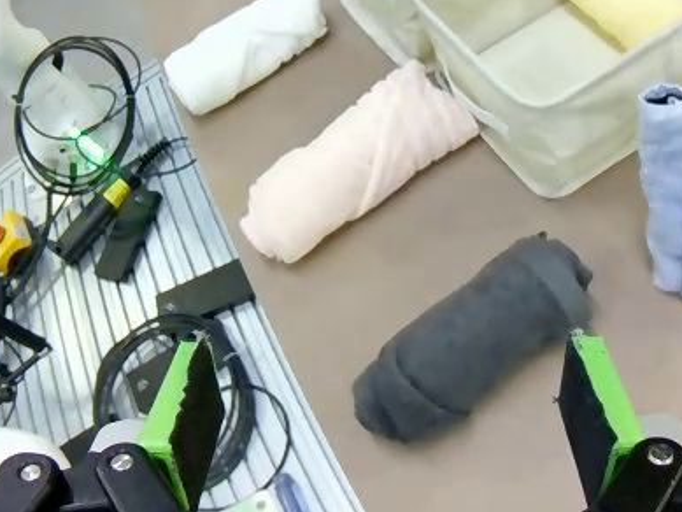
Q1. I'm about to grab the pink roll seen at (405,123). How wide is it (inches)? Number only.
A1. 3.4

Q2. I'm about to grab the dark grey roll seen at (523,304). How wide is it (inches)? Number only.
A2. 3.1

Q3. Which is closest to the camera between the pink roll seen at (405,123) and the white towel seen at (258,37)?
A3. pink roll

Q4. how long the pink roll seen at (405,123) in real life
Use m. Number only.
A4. 0.240

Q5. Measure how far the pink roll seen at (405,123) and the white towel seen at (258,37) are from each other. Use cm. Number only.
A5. 25.3

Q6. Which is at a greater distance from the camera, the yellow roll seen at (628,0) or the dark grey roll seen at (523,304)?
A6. yellow roll

